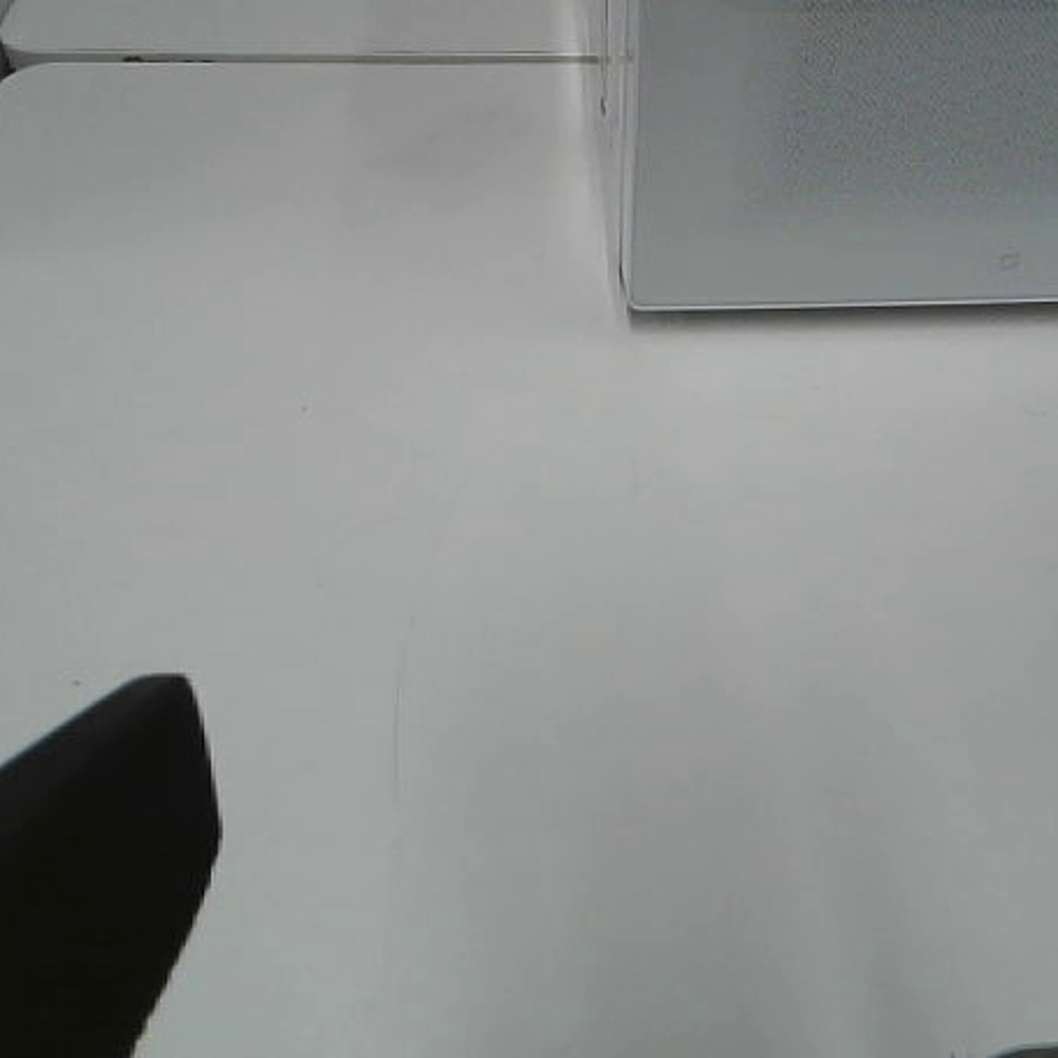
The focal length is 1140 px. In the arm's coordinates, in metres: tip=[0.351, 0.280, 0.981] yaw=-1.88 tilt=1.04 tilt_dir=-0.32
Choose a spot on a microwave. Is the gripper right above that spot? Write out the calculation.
Microwave: at (808, 151)
Where the gripper would land: below the image
Offset right in the image ≈ 0.073 m
Offset up in the image ≈ 0.362 m
Image right, in the arm's axes = (cos(yaw), sin(yaw)) = (cos(-1.88), sin(-1.88)) = (-0.304, -0.953)
Image up, in the arm's axes = (-sin(yaw), cos(yaw)) = (0.953, -0.304)
Move = offset right × image right + offset up × image up = 0.073 × (-0.304, -0.953) + 0.362 × (0.953, -0.304) = (0.323, -0.180) m
New position = tip + move = (0.351, 0.280) + (0.323, -0.180) = (0.674, 0.100) m
Length of the move = √(0.323² + (-0.180)²) = 0.370 m
Lined up (within 0.02 m)? 0.370 ≥ 0.02, so no
